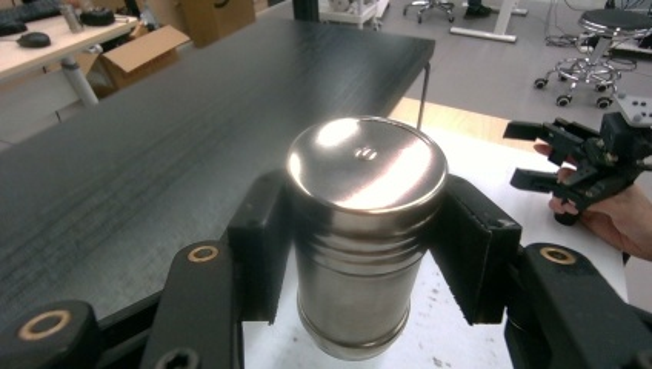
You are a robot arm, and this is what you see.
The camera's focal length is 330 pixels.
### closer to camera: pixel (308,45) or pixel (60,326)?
pixel (60,326)

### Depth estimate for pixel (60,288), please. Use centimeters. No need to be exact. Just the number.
14

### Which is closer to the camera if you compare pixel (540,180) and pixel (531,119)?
pixel (540,180)

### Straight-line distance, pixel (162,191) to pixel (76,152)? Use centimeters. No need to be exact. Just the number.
8

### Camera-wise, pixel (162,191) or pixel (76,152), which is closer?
pixel (162,191)

